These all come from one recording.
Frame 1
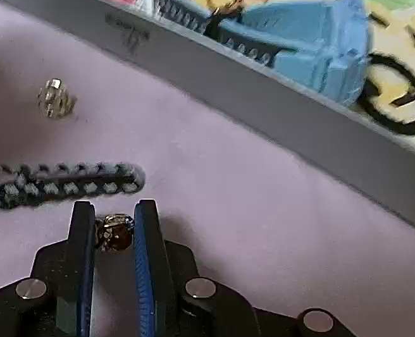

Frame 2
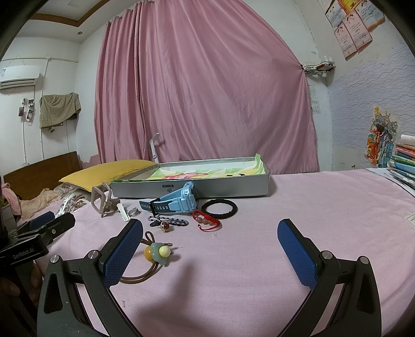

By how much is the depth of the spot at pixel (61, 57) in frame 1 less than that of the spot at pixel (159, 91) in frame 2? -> 1231 mm
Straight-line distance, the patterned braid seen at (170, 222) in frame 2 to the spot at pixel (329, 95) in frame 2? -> about 1644 mm
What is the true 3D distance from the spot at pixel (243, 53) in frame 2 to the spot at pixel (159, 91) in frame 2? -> about 890 mm
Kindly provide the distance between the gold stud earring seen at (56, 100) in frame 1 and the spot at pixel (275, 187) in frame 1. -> about 98 mm
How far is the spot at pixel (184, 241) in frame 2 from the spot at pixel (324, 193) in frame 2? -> about 254 mm
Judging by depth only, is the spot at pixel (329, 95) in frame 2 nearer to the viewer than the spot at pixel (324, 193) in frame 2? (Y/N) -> N
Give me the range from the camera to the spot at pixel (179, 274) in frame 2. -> about 125 mm
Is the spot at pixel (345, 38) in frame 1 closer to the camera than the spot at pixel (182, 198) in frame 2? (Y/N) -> Y
